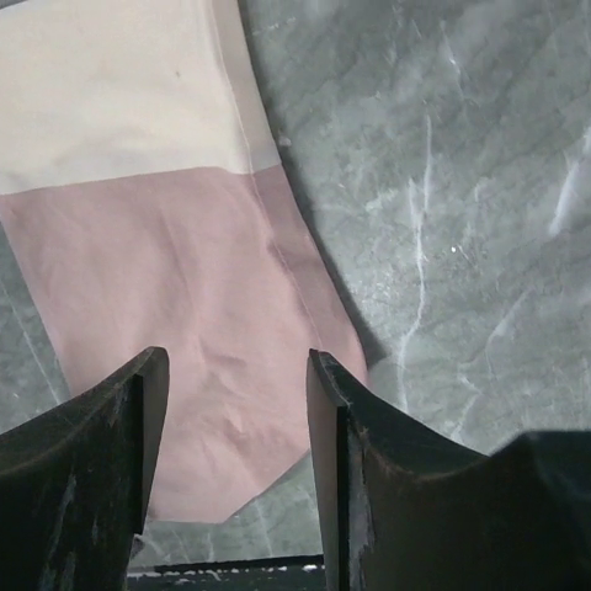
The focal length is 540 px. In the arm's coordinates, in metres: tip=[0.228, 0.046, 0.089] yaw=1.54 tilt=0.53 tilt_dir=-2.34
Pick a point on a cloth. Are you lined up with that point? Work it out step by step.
Cloth: pixel (105, 92)
Spot straight below the gripper: (325, 247)
Offset right in the image ≈ -0.096 m
Offset up in the image ≈ 0.054 m
Image right, in the arm's axes = (cos(yaw), sin(yaw)) = (cos(1.54), sin(1.54)) = (0.031, 1.000)
Image up, in the arm's axes = (-sin(yaw), cos(yaw)) = (-1.000, 0.031)
Move = offset right × image right + offset up × image up = -0.096 × (0.031, 1.000) + 0.054 × (-1.000, 0.031) = (-0.057, -0.094) m
New position = tip + move = (0.228, 0.046) + (-0.057, -0.094) = (0.171, -0.048) m
Length of the move = √((-0.057)² + (-0.094)²) = 0.110 m
Lined up (within 0.02 m)? 0.110 ≥ 0.02, so no
